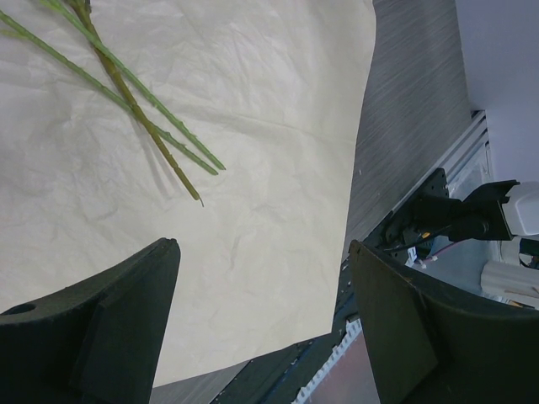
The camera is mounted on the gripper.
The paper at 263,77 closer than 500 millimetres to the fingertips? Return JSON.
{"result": true}
